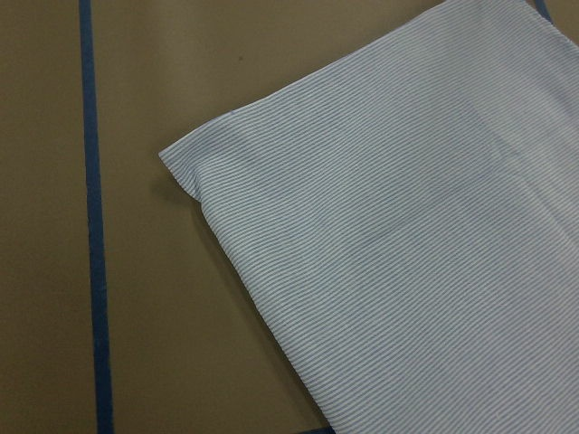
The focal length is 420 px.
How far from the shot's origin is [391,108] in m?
0.332

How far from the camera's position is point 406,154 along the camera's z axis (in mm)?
320

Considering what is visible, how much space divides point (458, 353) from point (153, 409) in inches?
7.76

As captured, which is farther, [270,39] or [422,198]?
[270,39]

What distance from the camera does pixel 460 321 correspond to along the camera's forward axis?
0.928ft

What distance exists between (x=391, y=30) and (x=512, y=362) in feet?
0.899

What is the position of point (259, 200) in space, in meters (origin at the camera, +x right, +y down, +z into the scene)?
(-0.022, -0.014, 0.302)

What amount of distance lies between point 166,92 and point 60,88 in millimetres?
80

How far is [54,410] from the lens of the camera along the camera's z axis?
254mm

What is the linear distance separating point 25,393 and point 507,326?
31.2cm

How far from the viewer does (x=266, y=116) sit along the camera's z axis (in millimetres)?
319

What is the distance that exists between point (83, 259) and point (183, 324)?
0.081 meters

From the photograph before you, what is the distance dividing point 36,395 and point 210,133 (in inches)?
7.94

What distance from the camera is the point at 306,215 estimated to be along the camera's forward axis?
0.984 feet

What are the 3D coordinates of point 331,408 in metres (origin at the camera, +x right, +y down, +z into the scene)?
(0.026, 0.117, 0.260)

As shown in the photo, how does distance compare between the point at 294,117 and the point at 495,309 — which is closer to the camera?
the point at 495,309

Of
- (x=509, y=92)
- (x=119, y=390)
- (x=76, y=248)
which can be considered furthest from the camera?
(x=509, y=92)

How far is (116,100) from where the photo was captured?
1.052ft

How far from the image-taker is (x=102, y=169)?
303 mm

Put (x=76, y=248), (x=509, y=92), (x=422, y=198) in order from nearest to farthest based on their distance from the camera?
(x=76, y=248)
(x=422, y=198)
(x=509, y=92)

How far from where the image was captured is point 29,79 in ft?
1.056

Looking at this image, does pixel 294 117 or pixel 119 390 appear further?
pixel 294 117

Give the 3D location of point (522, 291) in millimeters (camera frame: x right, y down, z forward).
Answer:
(160, 50, 290)
